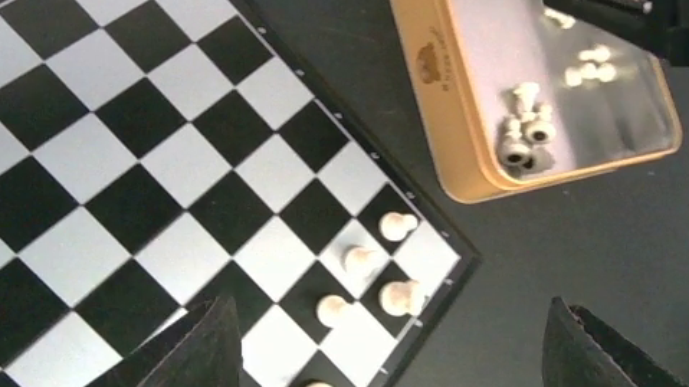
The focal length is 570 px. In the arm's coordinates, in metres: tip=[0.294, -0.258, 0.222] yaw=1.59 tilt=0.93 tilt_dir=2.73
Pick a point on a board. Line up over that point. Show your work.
Board: pixel (140, 160)
Spot straight below the gripper: (187, 345)
Gap right in the picture ≈ -0.033 m
Gap up in the picture ≈ 0.084 m
Picture right, in the arm's axes = (cos(yaw), sin(yaw)) = (cos(1.59), sin(1.59)) = (-0.019, 1.000)
Picture up, in the arm's axes = (-sin(yaw), cos(yaw)) = (-1.000, -0.019)
Move = gap right * picture right + gap up * picture up = -0.033 * (-0.019, 1.000) + 0.084 * (-1.000, -0.019) = (-0.083, -0.035) m
New position = tip + move = (0.294, -0.258) + (-0.083, -0.035) = (0.211, -0.293) m
Length of the move = sqrt((-0.083)^2 + (-0.035)^2) = 0.090 m
Lined up already (within 0.02 m)? 0.090 >= 0.02, so no
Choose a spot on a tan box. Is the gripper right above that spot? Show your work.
Tan box: pixel (479, 35)
Spot straight below the gripper: (187, 345)
Gap right in the picture ≈ 0.180 m
Gap up in the picture ≈ 0.219 m
Picture right, in the arm's axes = (cos(yaw), sin(yaw)) = (cos(1.59), sin(1.59)) = (-0.019, 1.000)
Picture up, in the arm's axes = (-sin(yaw), cos(yaw)) = (-1.000, -0.019)
Move = gap right * picture right + gap up * picture up = 0.180 * (-0.019, 1.000) + 0.219 * (-1.000, -0.019) = (-0.222, 0.176) m
New position = tip + move = (0.294, -0.258) + (-0.222, 0.176) = (0.072, -0.082) m
Length of the move = sqrt((-0.222)^2 + 0.176^2) = 0.283 m
Lined up (within 0.02 m)? 0.283 >= 0.02, so no
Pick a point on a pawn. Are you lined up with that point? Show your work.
Pawn: pixel (399, 297)
Spot straight below the gripper: (187, 345)
Gap right in the picture ≈ 0.102 m
Gap up in the picture ≈ 0.026 m
Picture right, in the arm's axes = (cos(yaw), sin(yaw)) = (cos(1.59), sin(1.59)) = (-0.019, 1.000)
Picture up, in the arm's axes = (-sin(yaw), cos(yaw)) = (-1.000, -0.019)
Move = gap right * picture right + gap up * picture up = 0.102 * (-0.019, 1.000) + 0.026 * (-1.000, -0.019) = (-0.028, 0.102) m
New position = tip + move = (0.294, -0.258) + (-0.028, 0.102) = (0.266, -0.156) m
Length of the move = sqrt((-0.028)^2 + 0.102^2) = 0.106 m
Lined up (within 0.02 m)? 0.106 >= 0.02, so no
